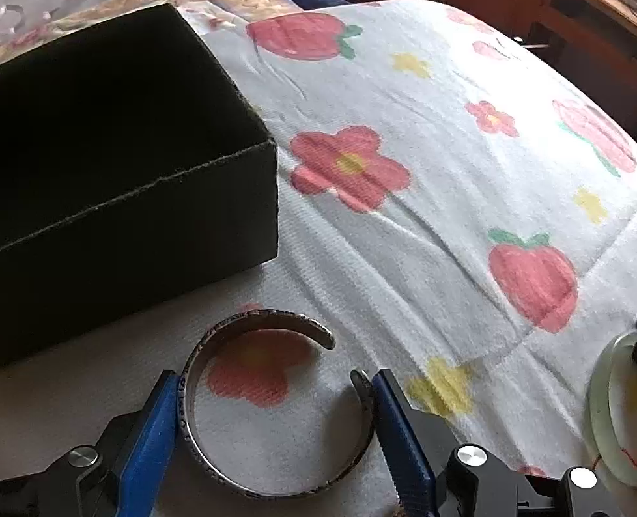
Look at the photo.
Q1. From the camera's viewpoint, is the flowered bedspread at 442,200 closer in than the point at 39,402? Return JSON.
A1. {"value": false}

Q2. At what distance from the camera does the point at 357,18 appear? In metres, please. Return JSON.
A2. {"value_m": 0.280}

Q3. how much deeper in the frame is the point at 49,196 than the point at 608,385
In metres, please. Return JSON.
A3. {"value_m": 0.022}

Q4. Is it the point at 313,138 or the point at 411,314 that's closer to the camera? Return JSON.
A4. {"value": "point at 411,314"}

